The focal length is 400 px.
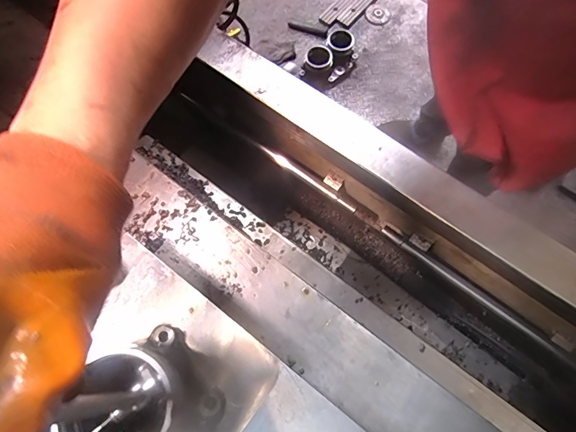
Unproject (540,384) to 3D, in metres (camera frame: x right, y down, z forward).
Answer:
(0.472, 0.315, 0.746)

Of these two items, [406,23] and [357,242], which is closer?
[357,242]

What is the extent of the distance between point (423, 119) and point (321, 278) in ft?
2.633

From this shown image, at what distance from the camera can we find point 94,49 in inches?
7.61

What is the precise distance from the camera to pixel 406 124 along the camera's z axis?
1.342 metres

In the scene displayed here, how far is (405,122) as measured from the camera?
134.3cm

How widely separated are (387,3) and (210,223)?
1389mm

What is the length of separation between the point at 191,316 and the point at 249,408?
10.0cm

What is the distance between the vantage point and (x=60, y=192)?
0.547 ft

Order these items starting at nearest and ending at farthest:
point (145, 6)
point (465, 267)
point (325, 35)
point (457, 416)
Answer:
point (145, 6) < point (457, 416) < point (465, 267) < point (325, 35)

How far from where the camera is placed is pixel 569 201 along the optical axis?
120.3 cm

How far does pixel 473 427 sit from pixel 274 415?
7.86 inches

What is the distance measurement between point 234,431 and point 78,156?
28.2 centimetres

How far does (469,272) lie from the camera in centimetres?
63.9

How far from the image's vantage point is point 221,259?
1.495 ft

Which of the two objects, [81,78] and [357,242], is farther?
[357,242]

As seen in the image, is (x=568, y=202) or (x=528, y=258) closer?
(x=528, y=258)

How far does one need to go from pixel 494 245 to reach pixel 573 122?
0.202 metres

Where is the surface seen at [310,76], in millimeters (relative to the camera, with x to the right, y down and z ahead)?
(78, -484, 1380)

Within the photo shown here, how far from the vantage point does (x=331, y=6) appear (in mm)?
1480

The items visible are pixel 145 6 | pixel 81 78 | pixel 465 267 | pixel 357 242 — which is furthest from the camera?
pixel 357 242

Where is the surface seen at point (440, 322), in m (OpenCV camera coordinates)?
(0.293, 0.203, 0.766)

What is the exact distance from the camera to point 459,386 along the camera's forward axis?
1.632 feet
